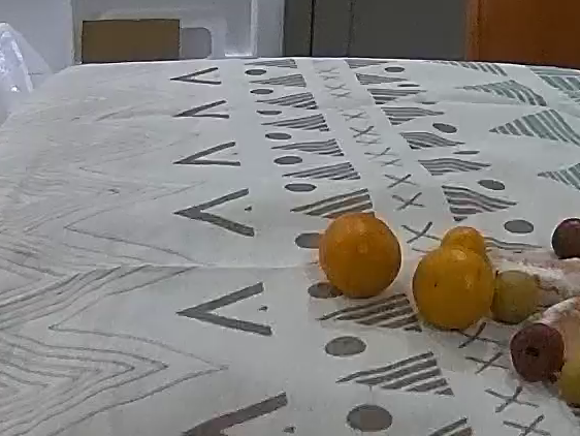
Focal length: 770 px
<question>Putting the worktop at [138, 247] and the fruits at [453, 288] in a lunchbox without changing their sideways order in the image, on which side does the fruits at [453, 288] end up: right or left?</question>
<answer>right</answer>
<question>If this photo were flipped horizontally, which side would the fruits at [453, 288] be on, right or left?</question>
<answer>left</answer>
